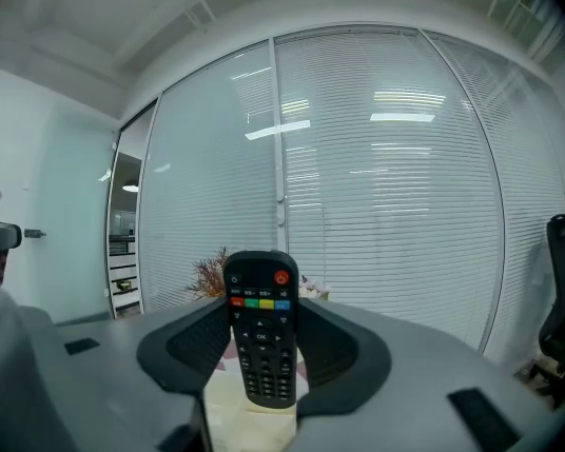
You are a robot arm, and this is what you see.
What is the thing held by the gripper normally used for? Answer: It is used to control a TV or similar device from across a room.
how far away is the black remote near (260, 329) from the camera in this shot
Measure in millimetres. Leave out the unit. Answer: 95
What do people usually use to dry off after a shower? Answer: A towel.
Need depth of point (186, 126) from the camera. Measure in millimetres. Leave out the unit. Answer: 820
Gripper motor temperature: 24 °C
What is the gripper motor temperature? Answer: 24 °C
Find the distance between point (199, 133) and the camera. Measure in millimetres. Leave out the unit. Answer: 785
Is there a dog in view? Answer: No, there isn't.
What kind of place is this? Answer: It looks like an office room with glass partition walls and blinds.
